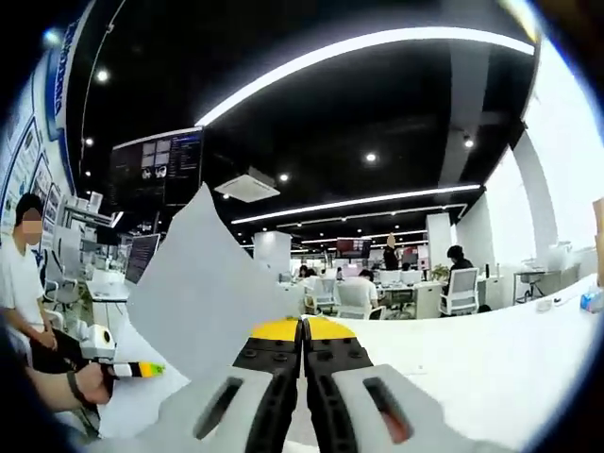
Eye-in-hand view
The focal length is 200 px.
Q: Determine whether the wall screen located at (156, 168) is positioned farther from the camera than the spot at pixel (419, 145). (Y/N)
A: N
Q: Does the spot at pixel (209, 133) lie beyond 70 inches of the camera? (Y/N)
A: Y
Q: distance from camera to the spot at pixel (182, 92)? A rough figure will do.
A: It's 166 centimeters away.
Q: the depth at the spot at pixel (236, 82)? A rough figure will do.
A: The spot at pixel (236, 82) sits about 170 centimeters away.
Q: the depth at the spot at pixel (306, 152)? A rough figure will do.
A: It's roughly 304 centimeters from the lens.
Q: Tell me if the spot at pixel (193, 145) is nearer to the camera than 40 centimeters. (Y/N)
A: N
